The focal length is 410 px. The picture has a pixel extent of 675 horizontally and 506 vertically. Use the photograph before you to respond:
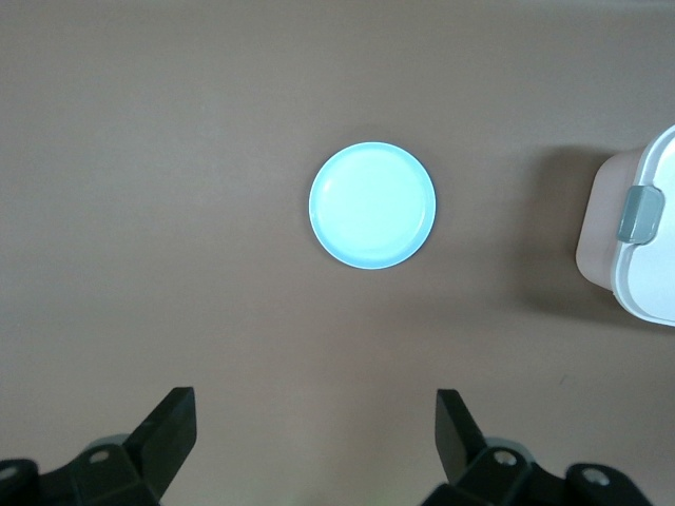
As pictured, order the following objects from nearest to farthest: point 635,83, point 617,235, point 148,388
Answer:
1. point 617,235
2. point 635,83
3. point 148,388

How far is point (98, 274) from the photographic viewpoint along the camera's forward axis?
644 mm

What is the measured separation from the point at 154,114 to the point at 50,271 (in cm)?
30.2

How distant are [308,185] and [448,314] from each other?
29.6 centimetres

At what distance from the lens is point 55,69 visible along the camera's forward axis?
0.60 m

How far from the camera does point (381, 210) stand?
613 millimetres

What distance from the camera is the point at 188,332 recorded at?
654 mm

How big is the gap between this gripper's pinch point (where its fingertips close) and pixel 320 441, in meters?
0.56

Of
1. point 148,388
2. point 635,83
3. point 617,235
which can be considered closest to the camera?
point 617,235

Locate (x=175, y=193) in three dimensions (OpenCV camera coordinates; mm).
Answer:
(-253, -98, 623)

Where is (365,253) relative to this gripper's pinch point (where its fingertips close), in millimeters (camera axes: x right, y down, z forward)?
(48, -68, 457)

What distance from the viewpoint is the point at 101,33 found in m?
0.59

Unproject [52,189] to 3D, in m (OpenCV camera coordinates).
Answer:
(-0.447, -0.106, 0.627)

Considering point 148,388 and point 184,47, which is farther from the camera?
point 148,388

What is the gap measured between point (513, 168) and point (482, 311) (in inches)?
8.77

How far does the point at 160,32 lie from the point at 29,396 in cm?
62.4

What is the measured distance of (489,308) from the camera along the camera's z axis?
0.64 metres

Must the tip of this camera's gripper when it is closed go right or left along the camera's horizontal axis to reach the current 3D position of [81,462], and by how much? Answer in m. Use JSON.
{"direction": "left", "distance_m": 0.055}

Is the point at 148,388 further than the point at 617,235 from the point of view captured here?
Yes

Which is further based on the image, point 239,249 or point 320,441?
point 320,441

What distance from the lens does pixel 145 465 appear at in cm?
11.4

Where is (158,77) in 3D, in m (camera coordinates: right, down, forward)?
(-0.269, -0.267, 0.600)

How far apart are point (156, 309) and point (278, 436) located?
0.29 meters

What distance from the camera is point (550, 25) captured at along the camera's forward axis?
1.895 ft

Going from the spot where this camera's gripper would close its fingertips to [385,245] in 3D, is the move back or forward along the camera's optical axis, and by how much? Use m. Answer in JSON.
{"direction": "forward", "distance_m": 0.456}

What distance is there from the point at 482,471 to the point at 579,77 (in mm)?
657

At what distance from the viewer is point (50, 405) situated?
677 mm
